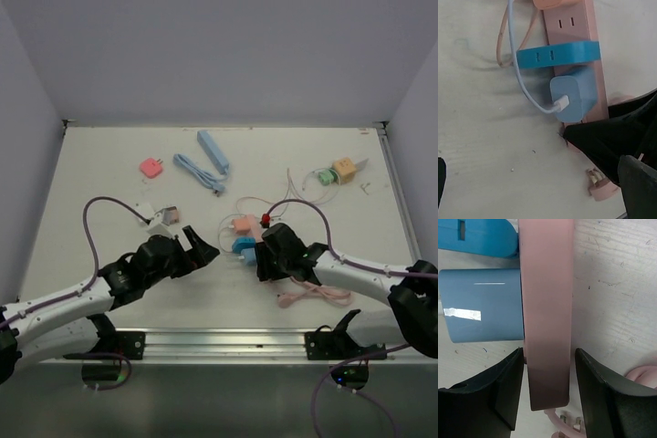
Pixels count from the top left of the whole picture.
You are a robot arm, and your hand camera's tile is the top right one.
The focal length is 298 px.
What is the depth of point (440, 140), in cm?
22.1
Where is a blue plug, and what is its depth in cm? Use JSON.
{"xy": [559, 54], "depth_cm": 25.1}
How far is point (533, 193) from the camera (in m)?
0.298
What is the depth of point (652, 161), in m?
0.258
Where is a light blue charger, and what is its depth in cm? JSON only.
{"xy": [570, 97], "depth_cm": 26.7}
